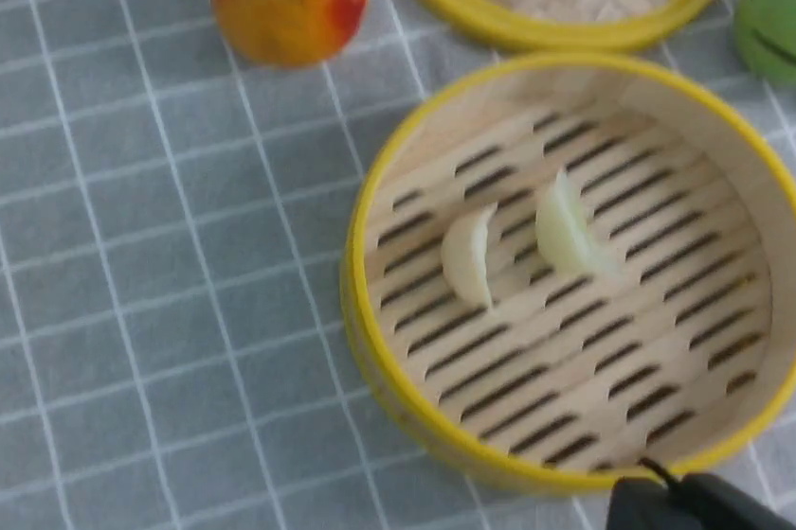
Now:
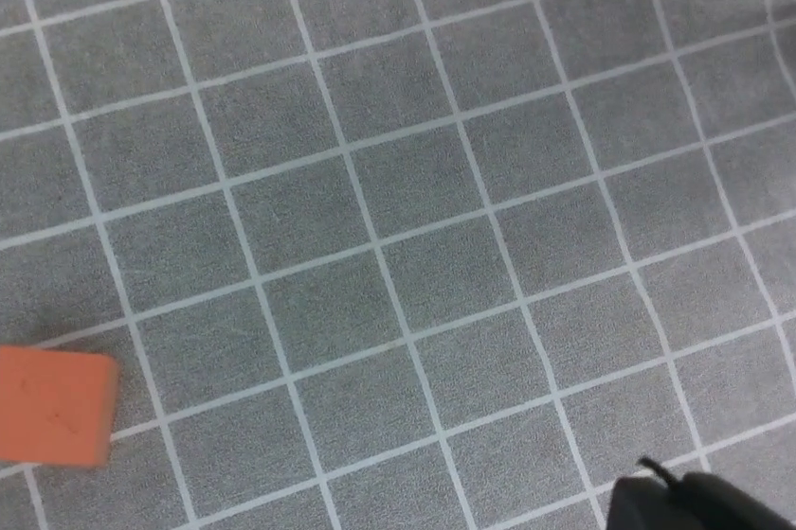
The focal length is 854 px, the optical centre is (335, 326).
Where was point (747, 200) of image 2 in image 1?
out of view
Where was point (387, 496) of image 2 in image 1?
out of view
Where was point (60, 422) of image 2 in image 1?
out of view
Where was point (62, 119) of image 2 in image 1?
out of view
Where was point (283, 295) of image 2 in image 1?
out of view
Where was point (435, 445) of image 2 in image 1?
out of view
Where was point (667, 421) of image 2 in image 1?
out of view
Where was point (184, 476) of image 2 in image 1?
out of view
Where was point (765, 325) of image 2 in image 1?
out of view
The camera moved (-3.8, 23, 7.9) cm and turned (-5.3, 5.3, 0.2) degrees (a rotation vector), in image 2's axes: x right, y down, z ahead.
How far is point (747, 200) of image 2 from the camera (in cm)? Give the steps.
In image 1: out of view, so can't triangulate
Estimated depth: about 36.3 cm
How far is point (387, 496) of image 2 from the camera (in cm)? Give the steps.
In image 1: out of view, so can't triangulate
Estimated depth: about 31.7 cm
